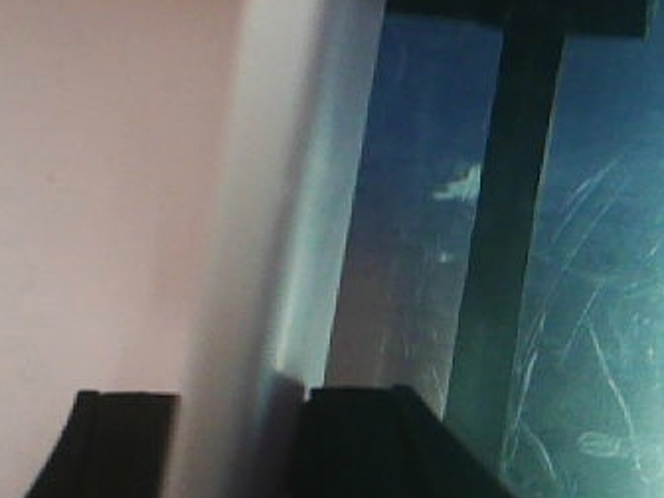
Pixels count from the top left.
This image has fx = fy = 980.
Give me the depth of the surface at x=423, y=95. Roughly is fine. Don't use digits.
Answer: Twenty-nine centimetres
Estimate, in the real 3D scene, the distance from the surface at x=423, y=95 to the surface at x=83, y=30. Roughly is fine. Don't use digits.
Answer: Eleven centimetres
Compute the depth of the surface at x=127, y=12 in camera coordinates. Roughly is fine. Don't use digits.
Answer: Twenty-one centimetres
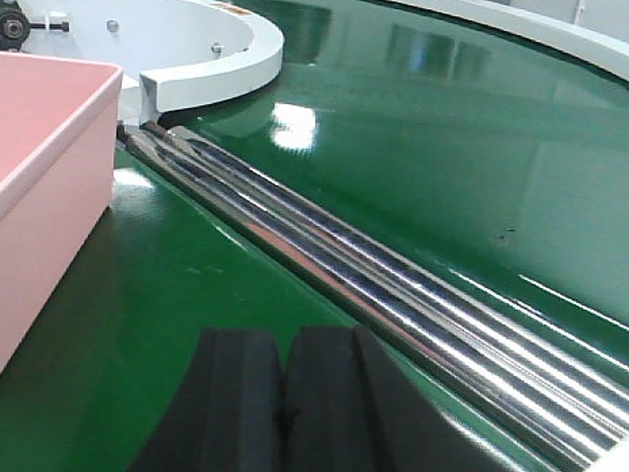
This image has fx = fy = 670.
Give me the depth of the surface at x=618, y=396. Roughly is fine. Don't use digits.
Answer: Thirty-eight centimetres
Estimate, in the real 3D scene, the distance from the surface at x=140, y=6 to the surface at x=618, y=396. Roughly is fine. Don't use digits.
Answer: Ninety-one centimetres
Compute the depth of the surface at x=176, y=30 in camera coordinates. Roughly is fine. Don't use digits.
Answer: One hundred three centimetres
